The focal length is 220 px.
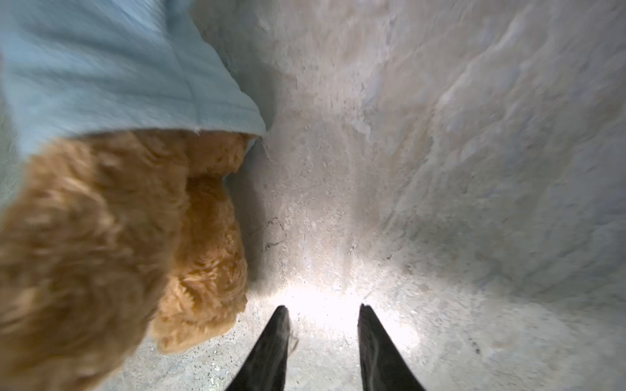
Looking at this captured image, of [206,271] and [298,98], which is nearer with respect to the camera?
[206,271]

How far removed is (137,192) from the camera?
0.288ft

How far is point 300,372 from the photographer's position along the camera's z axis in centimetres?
16.7

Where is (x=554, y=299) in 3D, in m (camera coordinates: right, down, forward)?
(0.123, 0.053, 0.116)

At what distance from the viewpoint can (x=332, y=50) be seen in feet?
0.525

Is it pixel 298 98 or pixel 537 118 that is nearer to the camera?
pixel 537 118

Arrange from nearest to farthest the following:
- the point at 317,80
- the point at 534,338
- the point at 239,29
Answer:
the point at 534,338, the point at 317,80, the point at 239,29

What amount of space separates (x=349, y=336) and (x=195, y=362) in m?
0.156

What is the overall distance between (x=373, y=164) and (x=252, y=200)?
0.102 m

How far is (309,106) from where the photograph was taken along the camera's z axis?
16.6 cm

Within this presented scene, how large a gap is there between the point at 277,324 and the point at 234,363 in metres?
0.157

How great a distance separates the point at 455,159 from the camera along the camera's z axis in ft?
0.436

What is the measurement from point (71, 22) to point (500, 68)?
200mm

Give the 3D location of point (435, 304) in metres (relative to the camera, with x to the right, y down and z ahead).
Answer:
(0.070, 0.065, 0.136)

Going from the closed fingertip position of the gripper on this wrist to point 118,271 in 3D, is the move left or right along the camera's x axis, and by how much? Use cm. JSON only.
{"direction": "left", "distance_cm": 7.4}

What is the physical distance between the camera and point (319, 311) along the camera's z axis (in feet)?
0.531

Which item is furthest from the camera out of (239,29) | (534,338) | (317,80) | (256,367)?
(239,29)

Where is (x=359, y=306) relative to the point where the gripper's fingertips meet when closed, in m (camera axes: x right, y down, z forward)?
(0.027, 0.023, 0.058)

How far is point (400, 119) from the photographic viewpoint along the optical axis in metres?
0.144

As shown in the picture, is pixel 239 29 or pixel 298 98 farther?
pixel 239 29

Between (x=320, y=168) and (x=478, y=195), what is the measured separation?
0.100 meters

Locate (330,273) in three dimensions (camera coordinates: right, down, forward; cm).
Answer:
(0.6, 5.5, 15.9)

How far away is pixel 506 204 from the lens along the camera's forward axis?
124 millimetres

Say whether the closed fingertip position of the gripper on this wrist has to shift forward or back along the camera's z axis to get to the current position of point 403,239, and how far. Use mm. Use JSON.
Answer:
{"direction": "forward", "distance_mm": 48}

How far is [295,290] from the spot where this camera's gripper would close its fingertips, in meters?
0.079

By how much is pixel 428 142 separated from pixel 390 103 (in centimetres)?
3.5

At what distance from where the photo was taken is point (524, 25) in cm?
12.2
